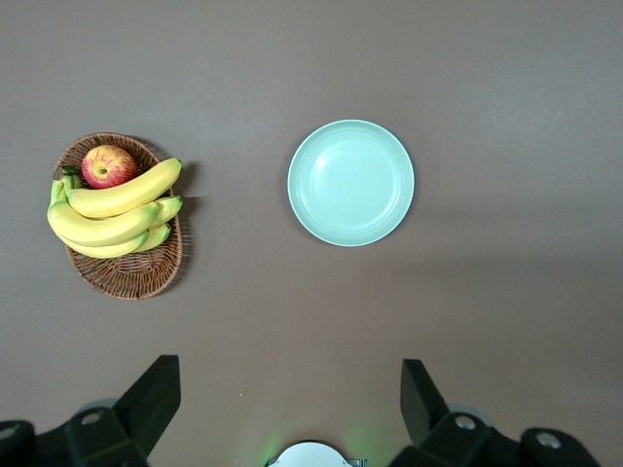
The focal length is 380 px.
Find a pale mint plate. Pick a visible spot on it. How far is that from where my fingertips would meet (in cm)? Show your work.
Where the fingertips would meet: pixel (290, 380), depth ≈ 16.4 cm
Pale mint plate: pixel (351, 179), depth ≈ 61.2 cm
Forward = object depth - fingertip depth = 61.2 - 16.4 = 44.8 cm
Right of the fingertips ≈ 7.1 cm
Down from the fingertips ≈ -15.7 cm
Distance = √(forward² + right² + down²) = √(44.8² + 7.1² + (-15.7)²) = 48.0 cm
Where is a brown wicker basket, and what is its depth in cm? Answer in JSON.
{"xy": [134, 276], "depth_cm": 66.3}
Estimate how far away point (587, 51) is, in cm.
55.8
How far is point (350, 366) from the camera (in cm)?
68.5
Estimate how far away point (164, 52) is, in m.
0.594
